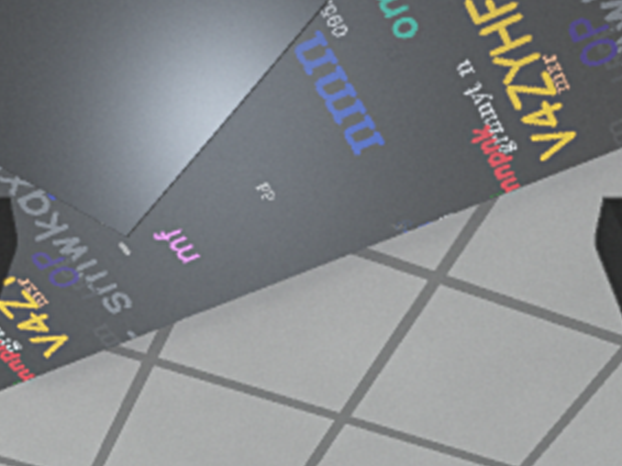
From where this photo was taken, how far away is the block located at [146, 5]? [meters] 0.160 m
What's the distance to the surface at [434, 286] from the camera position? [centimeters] 25.2 cm
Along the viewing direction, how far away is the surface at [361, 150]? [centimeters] 21.4 cm
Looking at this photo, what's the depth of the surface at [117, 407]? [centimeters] 28.0 cm
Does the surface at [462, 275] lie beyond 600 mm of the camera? no
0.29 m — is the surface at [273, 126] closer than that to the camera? yes
